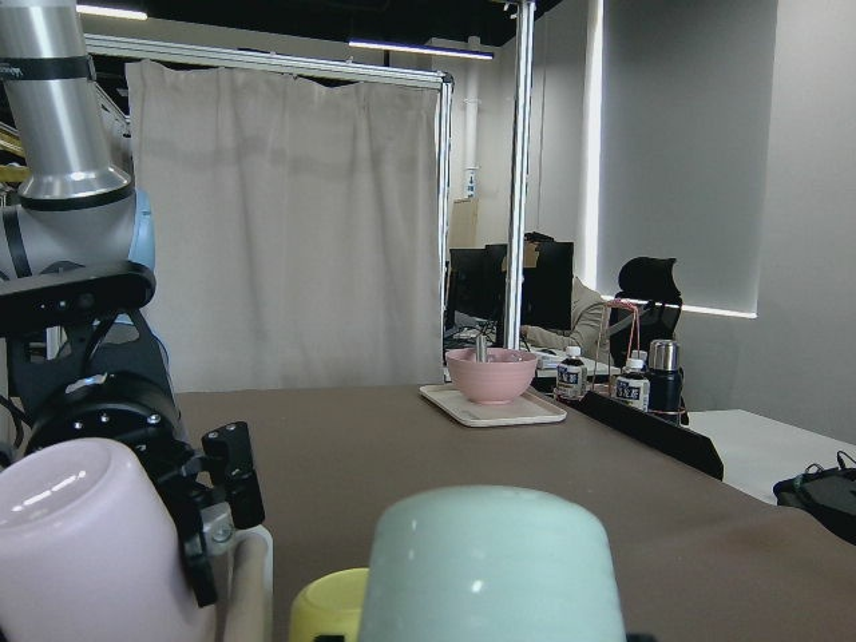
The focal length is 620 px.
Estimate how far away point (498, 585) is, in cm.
11.8
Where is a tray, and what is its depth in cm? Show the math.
Position in the image: (530, 408)
Opposite edges: (437, 404), (565, 411)
Size in the image = √((565 − 437)² + (411 − 404)²) = 128 px
Physical size ≈ 25.0 cm
Depth = focal length × physical size / size in the image = 620 × 25.0 / 128 = 121.1 cm
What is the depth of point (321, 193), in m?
1.93
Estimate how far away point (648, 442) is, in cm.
103.4
